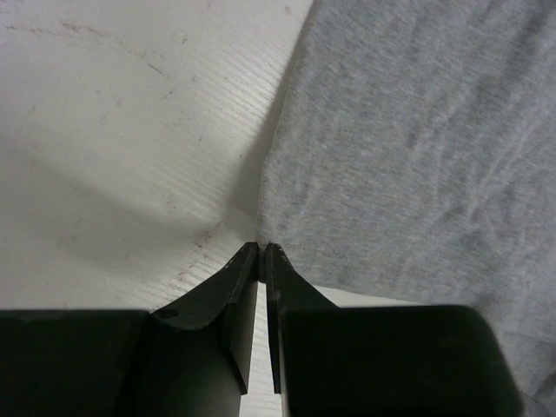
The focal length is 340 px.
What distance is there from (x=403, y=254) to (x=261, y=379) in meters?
0.111

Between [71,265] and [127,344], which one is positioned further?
[71,265]

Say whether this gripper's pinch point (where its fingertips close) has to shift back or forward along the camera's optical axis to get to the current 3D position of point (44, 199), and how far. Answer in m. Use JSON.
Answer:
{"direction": "back", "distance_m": 0.018}

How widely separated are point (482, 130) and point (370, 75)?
8.2 cm

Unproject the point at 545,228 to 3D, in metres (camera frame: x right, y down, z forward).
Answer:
(0.189, 0.010, 0.231)

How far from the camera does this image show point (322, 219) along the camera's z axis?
17.7 cm

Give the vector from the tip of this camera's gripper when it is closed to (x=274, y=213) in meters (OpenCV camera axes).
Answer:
(0.006, -0.017, 0.015)

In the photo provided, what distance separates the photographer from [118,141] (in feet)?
0.443

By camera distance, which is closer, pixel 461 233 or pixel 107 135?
pixel 107 135

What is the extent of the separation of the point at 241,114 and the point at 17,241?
0.341 feet

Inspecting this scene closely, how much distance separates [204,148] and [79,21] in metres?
0.063

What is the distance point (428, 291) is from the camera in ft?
0.707

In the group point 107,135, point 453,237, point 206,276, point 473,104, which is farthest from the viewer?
point 453,237

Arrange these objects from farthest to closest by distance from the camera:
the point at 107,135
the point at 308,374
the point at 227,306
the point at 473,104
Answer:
the point at 473,104
the point at 107,135
the point at 227,306
the point at 308,374

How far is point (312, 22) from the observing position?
0.148 meters

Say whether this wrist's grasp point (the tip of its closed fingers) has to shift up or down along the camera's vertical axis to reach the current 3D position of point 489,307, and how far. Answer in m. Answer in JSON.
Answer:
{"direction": "down", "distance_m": 0.050}

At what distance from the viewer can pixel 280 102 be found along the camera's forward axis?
15.4 centimetres

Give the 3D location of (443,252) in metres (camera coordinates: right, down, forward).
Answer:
(0.108, 0.024, 0.211)

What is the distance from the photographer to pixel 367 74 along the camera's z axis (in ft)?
0.540

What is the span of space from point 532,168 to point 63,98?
0.262m

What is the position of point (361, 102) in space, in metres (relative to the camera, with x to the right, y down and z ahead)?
(0.045, -0.055, 0.168)

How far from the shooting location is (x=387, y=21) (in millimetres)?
159

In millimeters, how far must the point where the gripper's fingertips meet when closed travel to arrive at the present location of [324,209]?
46

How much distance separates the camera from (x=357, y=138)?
17.3 centimetres

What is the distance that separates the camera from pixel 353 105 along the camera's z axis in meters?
0.167

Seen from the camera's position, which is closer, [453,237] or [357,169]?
[357,169]

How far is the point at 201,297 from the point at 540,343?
31.2cm
